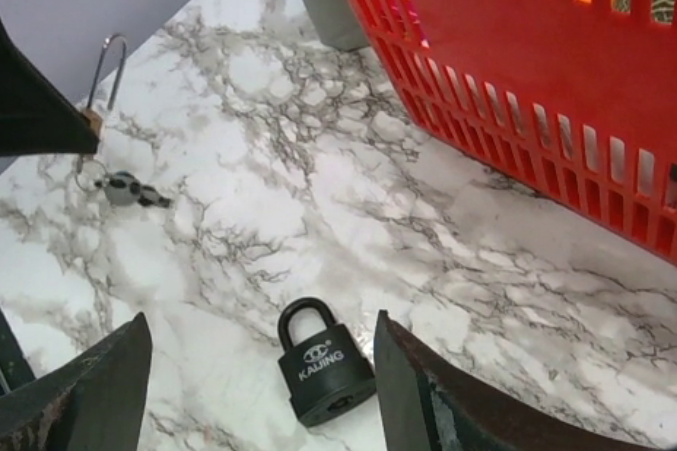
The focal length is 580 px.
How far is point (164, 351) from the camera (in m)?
0.457
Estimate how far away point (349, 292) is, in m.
0.417
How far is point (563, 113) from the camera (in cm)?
29.0
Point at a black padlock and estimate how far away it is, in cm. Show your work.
Position in the image: (327, 372)
Edges: (284, 374), (353, 340)
Size in pixels = √((353 - 284)² + (374 - 340)²) = 77 px
Physical size ≈ 5.1 cm
Depth = focal length · physical size / size in pixels = 580 · 5.1 / 77 = 38.4 cm
